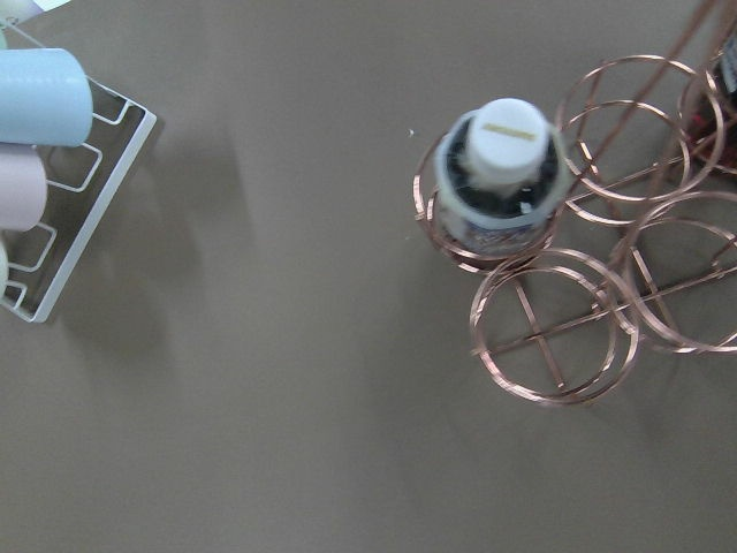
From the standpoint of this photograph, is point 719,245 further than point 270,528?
No

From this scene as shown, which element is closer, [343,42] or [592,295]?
[592,295]

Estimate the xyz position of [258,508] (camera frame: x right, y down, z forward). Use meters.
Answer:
(-0.089, 0.184, 0.431)

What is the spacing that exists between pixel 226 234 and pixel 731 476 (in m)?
0.42

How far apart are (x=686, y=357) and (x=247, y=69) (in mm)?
433

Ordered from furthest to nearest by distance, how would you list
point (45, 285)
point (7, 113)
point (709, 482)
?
point (45, 285) > point (7, 113) > point (709, 482)

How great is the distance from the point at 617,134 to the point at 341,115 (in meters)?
0.22

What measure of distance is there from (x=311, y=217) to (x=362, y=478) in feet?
0.71

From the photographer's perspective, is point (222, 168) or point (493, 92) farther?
point (222, 168)

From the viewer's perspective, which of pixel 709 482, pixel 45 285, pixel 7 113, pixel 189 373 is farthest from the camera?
pixel 45 285

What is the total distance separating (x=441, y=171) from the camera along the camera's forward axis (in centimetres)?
26.7

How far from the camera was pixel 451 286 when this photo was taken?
41.9cm

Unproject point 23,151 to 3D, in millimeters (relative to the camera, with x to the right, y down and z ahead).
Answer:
(-268, -99, 413)

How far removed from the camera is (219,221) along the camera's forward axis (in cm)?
47.7

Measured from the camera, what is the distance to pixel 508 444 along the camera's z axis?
39.3 cm

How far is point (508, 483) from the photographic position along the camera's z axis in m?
0.39

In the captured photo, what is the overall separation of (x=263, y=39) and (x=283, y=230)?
0.18 metres

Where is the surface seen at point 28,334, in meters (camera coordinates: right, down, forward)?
(-0.325, 0.052, 0.509)

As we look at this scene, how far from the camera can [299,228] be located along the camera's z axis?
0.46 m

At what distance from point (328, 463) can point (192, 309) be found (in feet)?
0.58

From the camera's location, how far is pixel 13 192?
40.4 centimetres

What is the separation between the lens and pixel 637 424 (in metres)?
0.38

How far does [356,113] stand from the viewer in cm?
46.0
